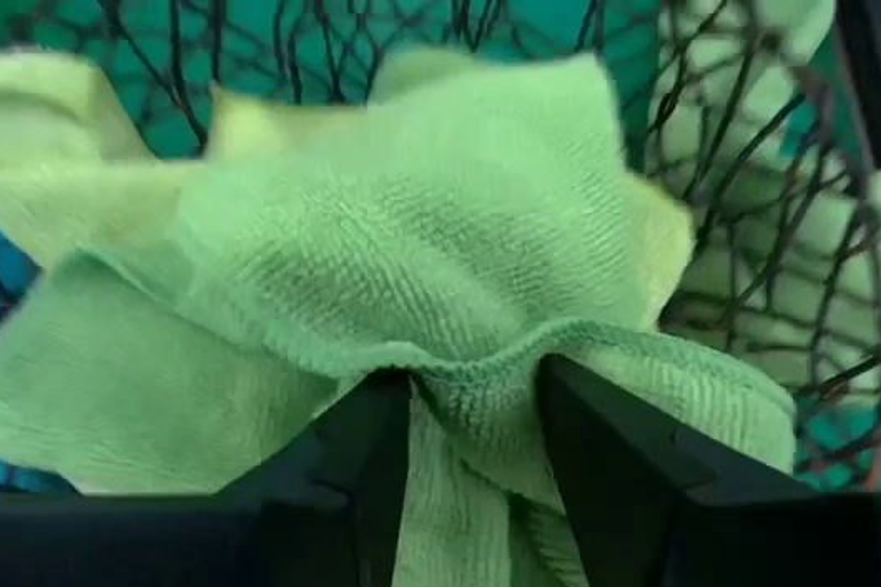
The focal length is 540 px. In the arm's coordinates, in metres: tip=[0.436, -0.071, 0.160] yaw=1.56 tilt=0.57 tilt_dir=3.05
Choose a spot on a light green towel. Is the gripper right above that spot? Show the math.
Light green towel: at (386, 285)
Where the gripper would land: (471, 390)
Gap right in the picture ≈ -0.017 m
Gap up in the picture ≈ 0.019 m
Picture right, in the arm's axes = (cos(yaw), sin(yaw)) = (cos(1.56), sin(1.56)) = (0.011, 1.000)
Picture up, in the arm's axes = (-sin(yaw), cos(yaw)) = (-1.000, 0.011)
Move = gap right × picture right + gap up × picture up = -0.017 × (0.011, 1.000) + 0.019 × (-1.000, 0.011) = (-0.019, -0.017) m
New position = tip + move = (0.436, -0.071) + (-0.019, -0.017) = (0.417, -0.088) m
Length of the move = √((-0.019)² + (-0.017)²) = 0.025 m
Lined up (within 0.02 m)? 0.025 ≥ 0.02, so no
